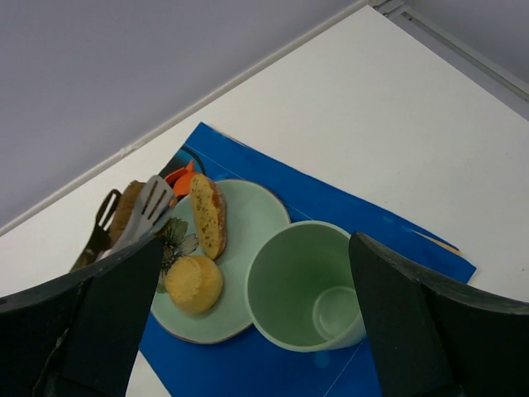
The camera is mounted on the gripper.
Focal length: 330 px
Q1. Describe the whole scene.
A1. A pale green plate and a matching cup sit on a blue mat on a white tabletop. The plate holds bread-like items, and kitchen utensils are clustered at its far left side. Two dark gripper fingers reach in from the bottom corners.

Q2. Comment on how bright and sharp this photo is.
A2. The photo is somewhat dim but mostly clear, with the main objects reasonably in focus.

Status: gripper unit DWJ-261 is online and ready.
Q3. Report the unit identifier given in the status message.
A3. DWJ-261

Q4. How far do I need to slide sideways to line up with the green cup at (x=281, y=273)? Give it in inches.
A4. Looks like 0.7 inches to the right.

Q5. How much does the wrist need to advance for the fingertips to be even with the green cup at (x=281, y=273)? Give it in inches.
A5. 1.7 inches or so.

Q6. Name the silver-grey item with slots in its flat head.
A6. A slotted spatula

